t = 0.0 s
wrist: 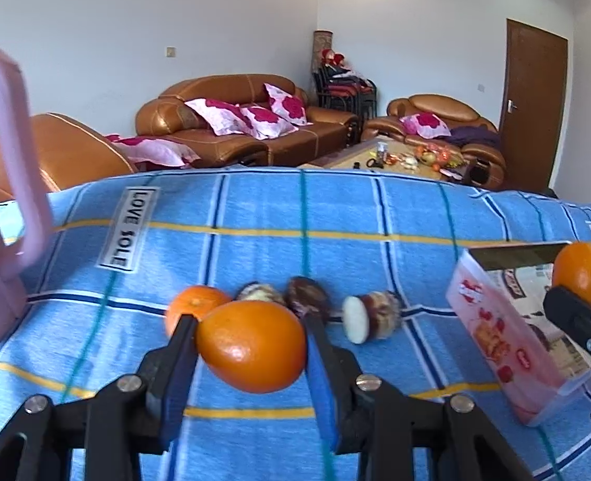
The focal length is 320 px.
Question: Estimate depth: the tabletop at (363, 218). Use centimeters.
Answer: 29.6 centimetres

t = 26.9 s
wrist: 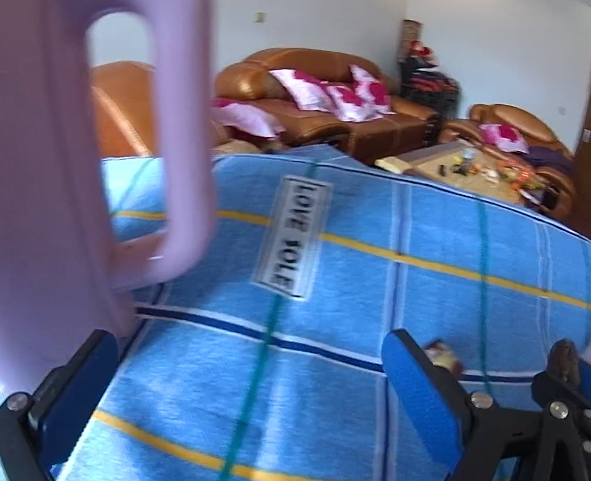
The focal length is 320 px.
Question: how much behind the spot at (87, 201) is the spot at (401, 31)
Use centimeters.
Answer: 327.4 centimetres

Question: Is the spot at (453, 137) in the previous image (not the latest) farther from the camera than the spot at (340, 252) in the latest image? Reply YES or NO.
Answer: YES

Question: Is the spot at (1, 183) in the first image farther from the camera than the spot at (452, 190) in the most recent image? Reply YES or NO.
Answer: YES

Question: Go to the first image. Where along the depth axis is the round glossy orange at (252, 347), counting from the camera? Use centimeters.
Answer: 9.6 centimetres

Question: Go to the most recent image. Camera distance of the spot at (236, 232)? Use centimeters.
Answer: 21.9 centimetres

